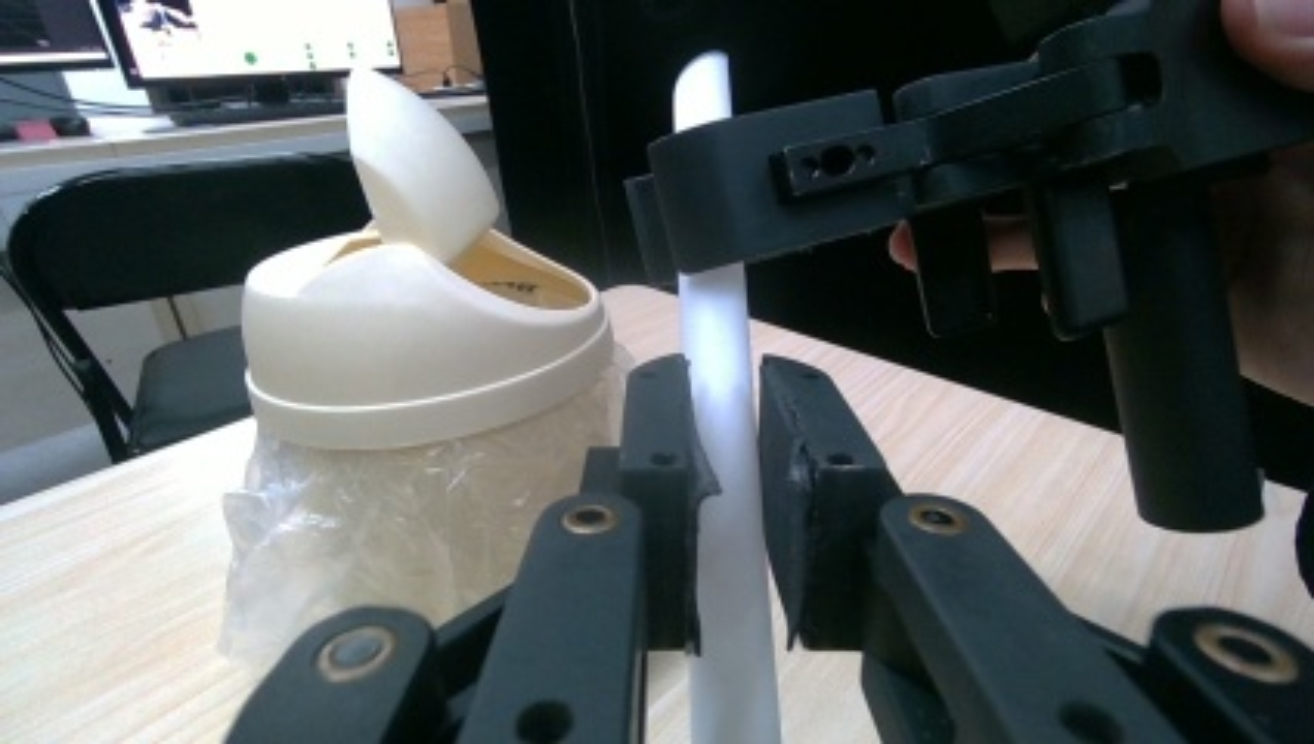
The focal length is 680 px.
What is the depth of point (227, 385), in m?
1.034
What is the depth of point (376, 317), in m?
0.201
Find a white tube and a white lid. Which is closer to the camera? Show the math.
White tube: pixel (732, 674), depth ≈ 8.8 cm
White lid: pixel (416, 345), depth ≈ 20.4 cm
Comparison: 8.8 < 20.4
Answer: white tube
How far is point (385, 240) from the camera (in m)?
0.220
